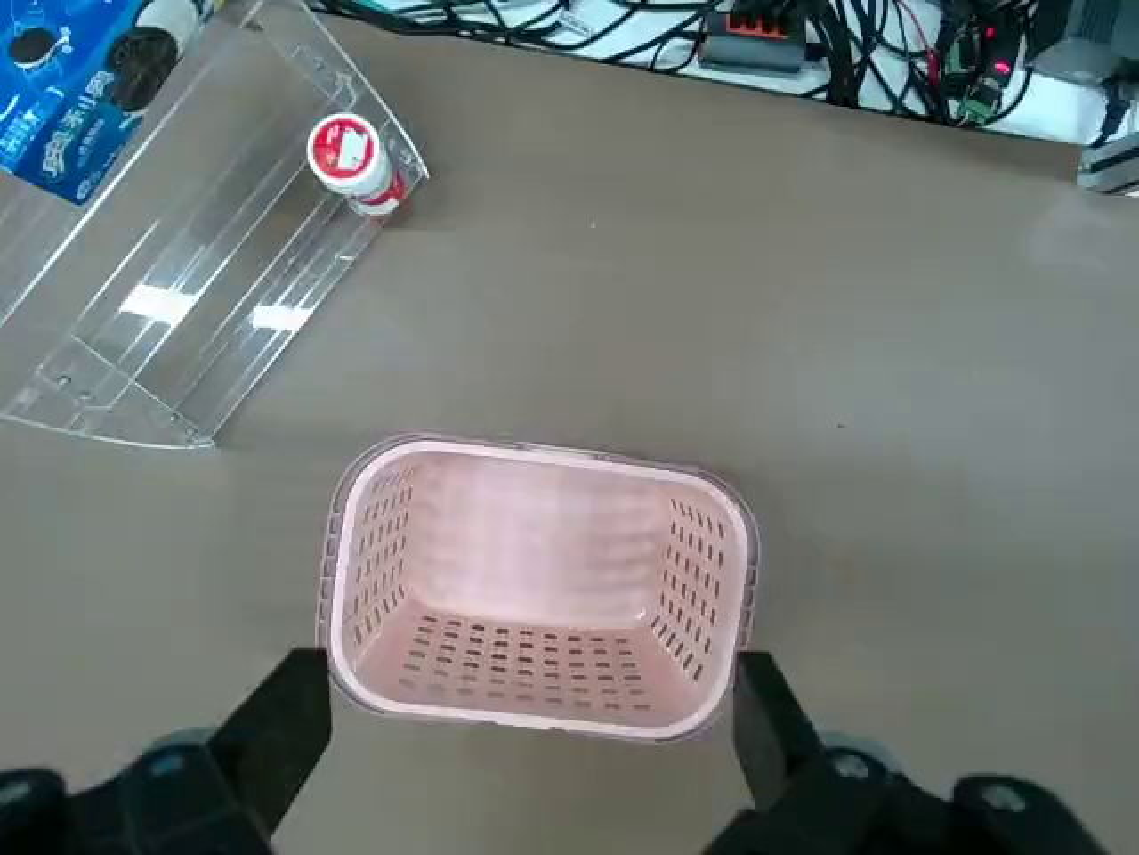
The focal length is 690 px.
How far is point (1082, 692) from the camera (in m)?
0.70
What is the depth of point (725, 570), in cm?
50.8
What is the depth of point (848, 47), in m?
0.63
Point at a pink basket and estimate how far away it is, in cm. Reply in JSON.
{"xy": [527, 586], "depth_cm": 65.0}
